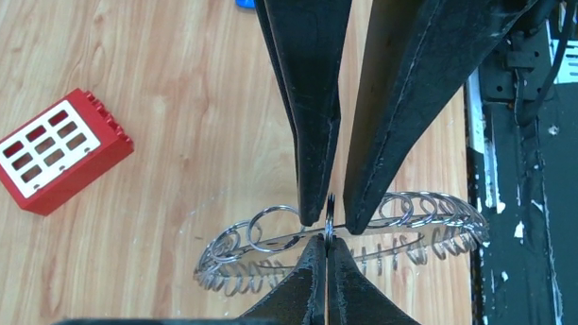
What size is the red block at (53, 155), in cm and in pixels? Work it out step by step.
Real size ~ 10.1 cm
Opposite edges: (7, 189), (111, 114)
Size in pixels = sqrt((111 - 7)**2 + (189 - 114)**2) = 128 px
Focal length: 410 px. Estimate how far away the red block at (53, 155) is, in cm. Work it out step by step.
Distance = focal length * real size / size in pixels = 410 * 10.1 / 128 = 32.4 cm
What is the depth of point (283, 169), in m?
0.376
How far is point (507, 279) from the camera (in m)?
0.358
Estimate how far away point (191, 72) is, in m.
0.397
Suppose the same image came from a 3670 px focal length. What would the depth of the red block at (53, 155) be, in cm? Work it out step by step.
Distance = focal length * real size / size in pixels = 3670 * 10.1 / 128 = 289.6 cm
